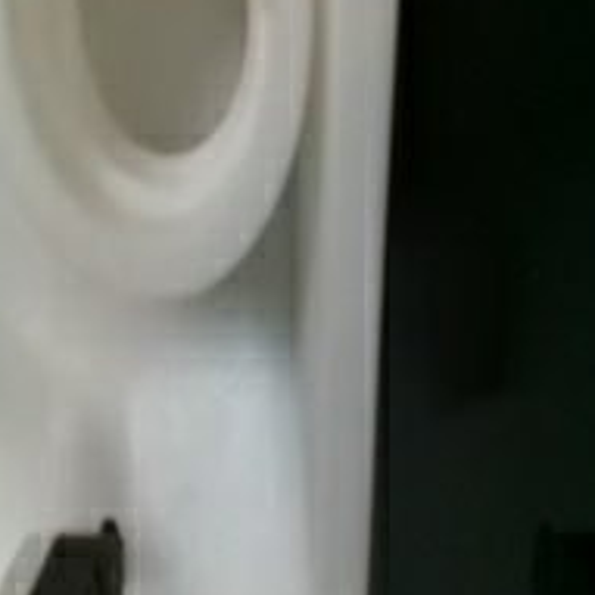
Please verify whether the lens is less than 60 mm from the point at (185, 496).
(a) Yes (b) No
b
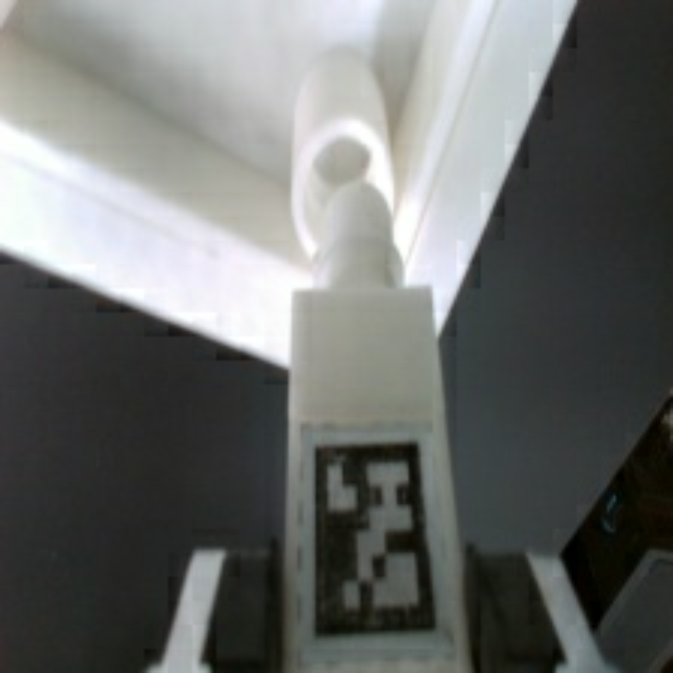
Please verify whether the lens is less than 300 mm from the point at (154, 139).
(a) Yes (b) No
a
